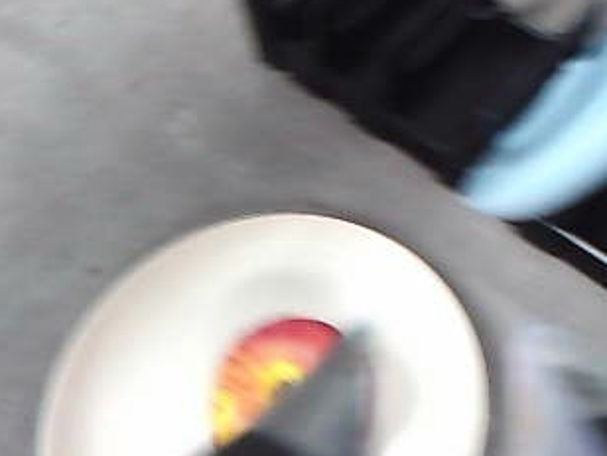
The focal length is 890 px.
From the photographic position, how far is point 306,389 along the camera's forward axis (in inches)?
4.26

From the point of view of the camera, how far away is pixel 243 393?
0.38m

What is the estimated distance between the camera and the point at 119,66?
0.57m

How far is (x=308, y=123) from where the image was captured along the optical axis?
0.53 m

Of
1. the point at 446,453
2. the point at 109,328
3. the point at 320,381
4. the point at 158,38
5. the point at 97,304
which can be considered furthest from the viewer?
the point at 158,38

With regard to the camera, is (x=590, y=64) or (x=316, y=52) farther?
(x=316, y=52)

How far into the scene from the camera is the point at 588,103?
33.2cm

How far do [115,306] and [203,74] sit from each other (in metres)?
0.17

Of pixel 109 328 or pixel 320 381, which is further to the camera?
pixel 109 328

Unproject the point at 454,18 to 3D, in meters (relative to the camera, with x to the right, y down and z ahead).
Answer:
(0.088, -0.124, 0.516)

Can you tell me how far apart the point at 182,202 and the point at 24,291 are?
9.1 centimetres

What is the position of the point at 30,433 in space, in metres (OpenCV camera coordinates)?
(-0.129, 0.098, 0.464)

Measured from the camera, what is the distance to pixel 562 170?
338mm

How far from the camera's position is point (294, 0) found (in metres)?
0.52

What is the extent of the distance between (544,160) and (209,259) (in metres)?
0.20

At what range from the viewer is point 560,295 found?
17.89 inches

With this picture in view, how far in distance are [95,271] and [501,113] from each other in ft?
0.77

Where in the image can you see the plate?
[158,297]
